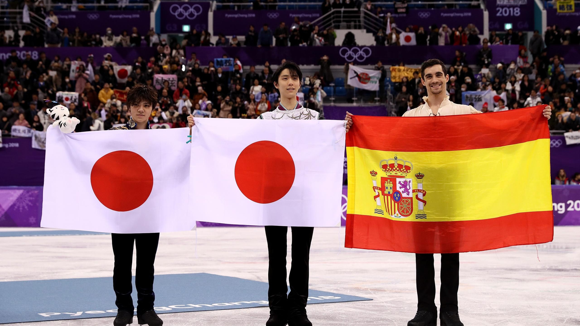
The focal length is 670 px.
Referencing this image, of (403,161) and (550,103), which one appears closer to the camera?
(403,161)

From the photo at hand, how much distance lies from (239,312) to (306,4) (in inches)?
917

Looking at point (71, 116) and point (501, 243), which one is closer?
point (501, 243)

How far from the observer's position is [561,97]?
21.6 metres

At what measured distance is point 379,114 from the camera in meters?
22.2

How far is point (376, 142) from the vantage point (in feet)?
18.3

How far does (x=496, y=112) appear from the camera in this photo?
17.9 feet

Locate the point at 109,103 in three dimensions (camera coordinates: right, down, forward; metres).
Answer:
(-5.53, -1.82, 20.59)

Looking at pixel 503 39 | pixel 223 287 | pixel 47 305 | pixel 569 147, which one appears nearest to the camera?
pixel 47 305

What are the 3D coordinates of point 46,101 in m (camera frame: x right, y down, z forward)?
(-2.03, -0.51, 5.60)

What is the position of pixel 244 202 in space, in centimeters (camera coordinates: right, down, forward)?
(-38, 33, 561)

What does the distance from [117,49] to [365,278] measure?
18.5 m

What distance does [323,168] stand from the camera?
5.62 meters

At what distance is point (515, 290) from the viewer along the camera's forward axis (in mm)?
7148

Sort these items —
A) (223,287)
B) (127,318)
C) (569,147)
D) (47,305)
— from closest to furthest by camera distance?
(127,318)
(47,305)
(223,287)
(569,147)

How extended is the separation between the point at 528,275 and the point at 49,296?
222 inches

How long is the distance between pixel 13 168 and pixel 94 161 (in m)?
14.7

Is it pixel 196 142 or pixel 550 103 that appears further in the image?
pixel 550 103

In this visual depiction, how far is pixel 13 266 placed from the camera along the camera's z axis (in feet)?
30.0

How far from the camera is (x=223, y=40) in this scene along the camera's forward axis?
25.1m

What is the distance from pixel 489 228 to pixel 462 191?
1.20 ft

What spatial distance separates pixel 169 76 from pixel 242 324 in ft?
58.6

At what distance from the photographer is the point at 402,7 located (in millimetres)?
27047
